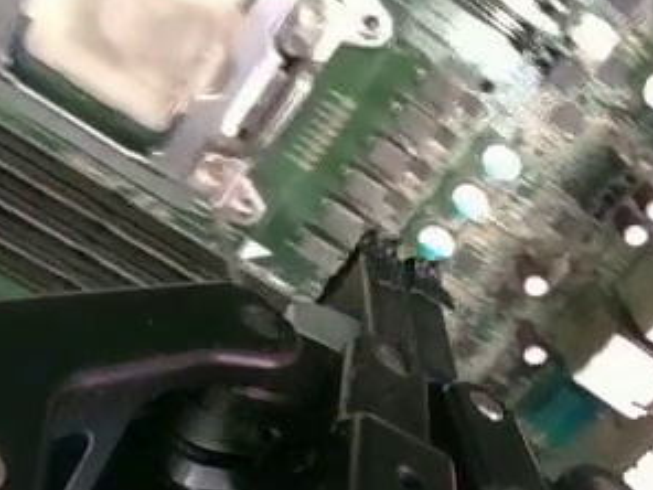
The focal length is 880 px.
For the log: distance between the cpu cover at (285, 29) and the point at (448, 177)?
Answer: 55 mm
Camera distance of the cpu cover at (285, 29)?
Answer: 211 mm
Tell me if the point at (448, 177) is beyond 100 mm from the camera. Yes or no?
Answer: yes
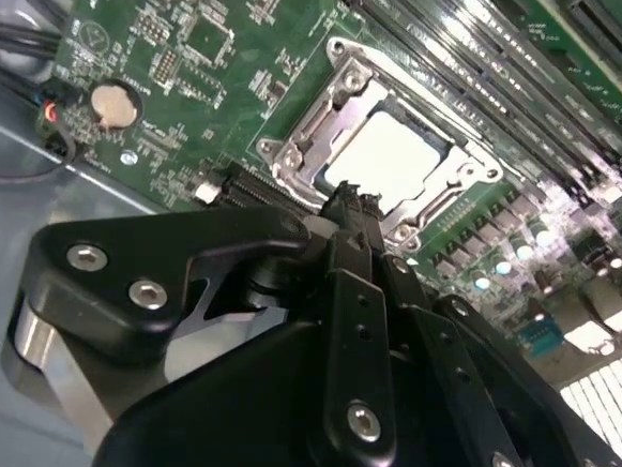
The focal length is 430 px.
For the log: distance between the cpu cover at (301, 144) and the point at (240, 317)?
Answer: 109 mm
Camera distance of the cpu cover at (301, 144)?
Answer: 196 mm
Tell me if the point at (526, 353) is beyond 330 mm from the camera. Yes or no?
Answer: no
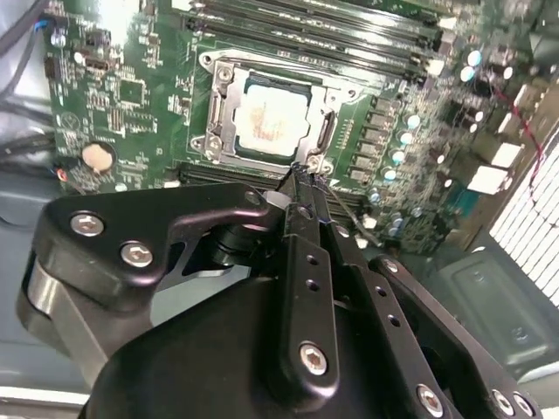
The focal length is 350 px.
For the log: distance between the cpu cover at (217, 113) and the green motherboard at (131, 105)?
Answer: 57 mm
Camera distance of the cpu cover at (217, 113)?
Answer: 224 mm
Tell me if the green motherboard at (131, 105) is beyond 140 mm from the camera. Yes or no?
Answer: yes
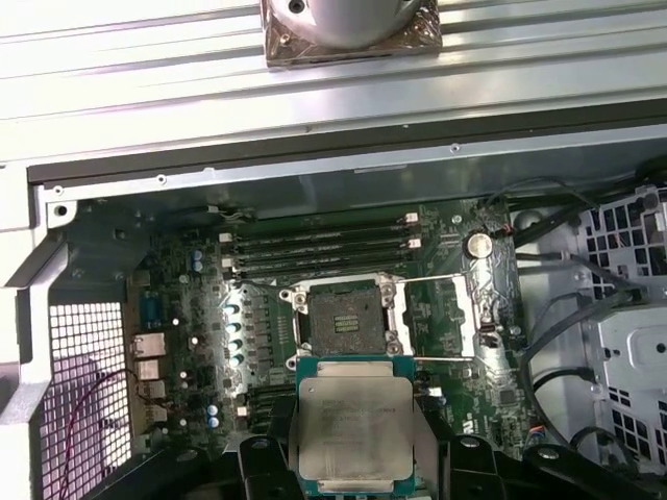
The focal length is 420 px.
For the log: distance between the point at (594, 84) and the cpu cover at (440, 316)?
Answer: 251 mm
Camera distance of the cpu cover at (440, 316)?
Answer: 333 mm
Tell me if the point at (69, 470) is beyond 110 mm from the camera. Yes or no?
Answer: yes
